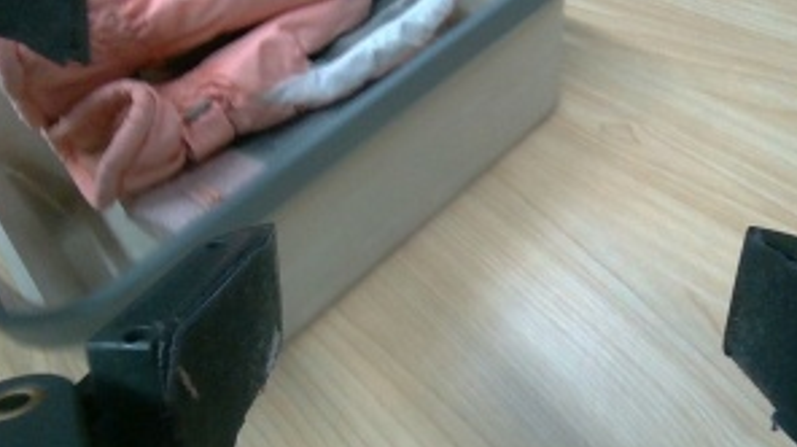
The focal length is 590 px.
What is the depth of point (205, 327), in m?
0.069
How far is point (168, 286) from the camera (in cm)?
7.1
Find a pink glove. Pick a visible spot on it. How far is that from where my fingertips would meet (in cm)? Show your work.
Where the fingertips would meet: at (492, 267), depth ~ 11.2 cm
Pink glove: at (144, 127), depth ~ 24.1 cm
Ahead = object depth - fingertip depth = 24.1 - 11.2 = 12.9 cm
Right of the fingertips ~ -13.4 cm
Down from the fingertips ~ -5.0 cm
Total distance = sqrt(ahead**2 + right**2 + down**2) = sqrt(12.9**2 + (-13.4)**2 + (-5.0)**2) = 19.3 cm
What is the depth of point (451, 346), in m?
0.238
